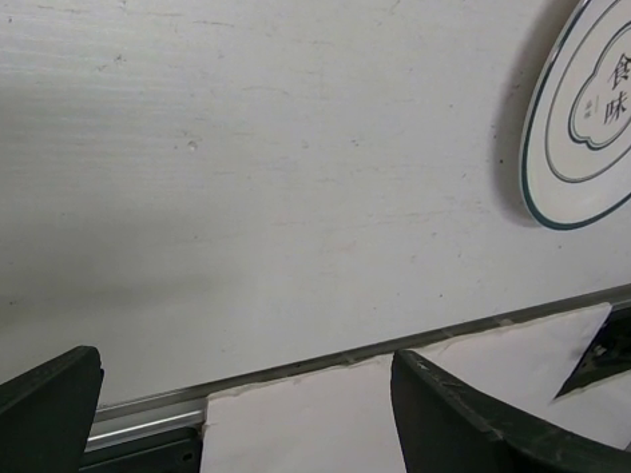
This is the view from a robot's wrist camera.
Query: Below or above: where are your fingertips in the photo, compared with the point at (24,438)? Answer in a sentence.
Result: The fingertips appear above the point at (24,438) in the photo.
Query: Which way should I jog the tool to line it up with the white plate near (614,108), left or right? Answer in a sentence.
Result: For alignment with the white plate near (614,108), the direction of travel is right.
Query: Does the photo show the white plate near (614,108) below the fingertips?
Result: No.
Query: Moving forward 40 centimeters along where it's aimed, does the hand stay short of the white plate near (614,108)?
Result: No
